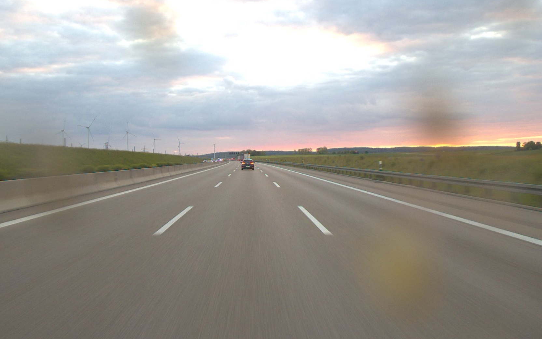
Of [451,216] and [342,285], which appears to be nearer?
[342,285]

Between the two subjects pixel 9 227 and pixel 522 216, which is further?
pixel 522 216

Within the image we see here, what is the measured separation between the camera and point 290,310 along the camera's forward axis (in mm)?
5298

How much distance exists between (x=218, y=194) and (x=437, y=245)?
13079mm

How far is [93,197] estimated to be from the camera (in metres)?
19.6

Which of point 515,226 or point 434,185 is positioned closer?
point 515,226

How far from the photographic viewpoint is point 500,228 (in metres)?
11.6

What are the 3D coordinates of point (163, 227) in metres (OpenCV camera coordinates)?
(-2.34, 1.20, 11.42)

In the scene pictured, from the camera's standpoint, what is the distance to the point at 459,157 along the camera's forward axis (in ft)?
105

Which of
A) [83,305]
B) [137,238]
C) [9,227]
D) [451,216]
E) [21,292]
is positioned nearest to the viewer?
[83,305]

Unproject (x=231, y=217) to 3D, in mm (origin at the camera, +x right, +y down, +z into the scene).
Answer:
(-1008, 1159, 13459)

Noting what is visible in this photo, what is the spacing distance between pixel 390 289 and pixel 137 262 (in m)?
3.61

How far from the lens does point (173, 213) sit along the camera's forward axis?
14332mm

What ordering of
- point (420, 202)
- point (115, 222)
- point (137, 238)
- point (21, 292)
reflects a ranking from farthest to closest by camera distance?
point (420, 202), point (115, 222), point (137, 238), point (21, 292)

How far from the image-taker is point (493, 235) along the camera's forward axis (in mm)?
10596

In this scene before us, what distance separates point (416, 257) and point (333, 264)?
4.93 ft

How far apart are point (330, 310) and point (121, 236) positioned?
19.4 ft

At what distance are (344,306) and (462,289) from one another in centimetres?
166

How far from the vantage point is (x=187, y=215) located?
540 inches

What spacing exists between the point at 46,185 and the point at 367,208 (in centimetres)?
1053

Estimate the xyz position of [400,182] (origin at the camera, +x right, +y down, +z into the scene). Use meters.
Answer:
(7.68, 0.76, 31.25)

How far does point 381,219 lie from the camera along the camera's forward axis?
1319 centimetres

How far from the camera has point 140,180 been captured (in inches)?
1242
